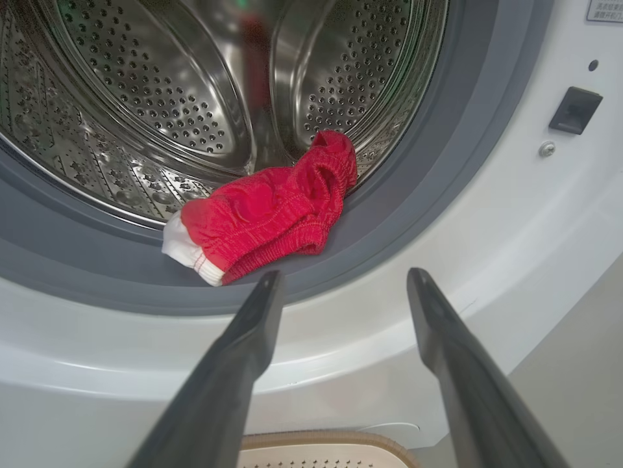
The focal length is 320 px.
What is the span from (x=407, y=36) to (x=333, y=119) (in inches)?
6.40

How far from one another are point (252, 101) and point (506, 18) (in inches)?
16.10

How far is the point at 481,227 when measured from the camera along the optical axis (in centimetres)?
19.5

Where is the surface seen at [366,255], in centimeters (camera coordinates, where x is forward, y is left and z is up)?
(21.6, -3.8, -1.5)

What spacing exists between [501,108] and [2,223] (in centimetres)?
28.3

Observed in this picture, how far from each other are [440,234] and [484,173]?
0.046 metres

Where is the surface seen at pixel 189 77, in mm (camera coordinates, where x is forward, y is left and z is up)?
(471, 171, 222)

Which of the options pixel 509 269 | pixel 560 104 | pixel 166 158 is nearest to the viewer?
pixel 560 104

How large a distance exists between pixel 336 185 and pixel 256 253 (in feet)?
0.251

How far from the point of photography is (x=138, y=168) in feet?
1.512

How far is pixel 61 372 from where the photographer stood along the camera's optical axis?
238mm

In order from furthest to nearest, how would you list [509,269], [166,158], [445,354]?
1. [166,158]
2. [509,269]
3. [445,354]

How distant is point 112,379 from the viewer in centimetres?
25.1

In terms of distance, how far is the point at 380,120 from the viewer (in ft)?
1.701

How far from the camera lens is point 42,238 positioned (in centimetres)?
20.3

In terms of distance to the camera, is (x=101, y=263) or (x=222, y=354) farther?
(x=101, y=263)

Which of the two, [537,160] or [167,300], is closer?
[537,160]

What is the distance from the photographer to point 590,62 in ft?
0.451

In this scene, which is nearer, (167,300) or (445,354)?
(445,354)

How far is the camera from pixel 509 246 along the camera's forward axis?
19.8cm

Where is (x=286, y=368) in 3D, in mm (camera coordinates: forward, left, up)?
(280, 22, -121)

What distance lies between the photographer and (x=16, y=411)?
236mm

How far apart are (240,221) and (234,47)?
0.324m
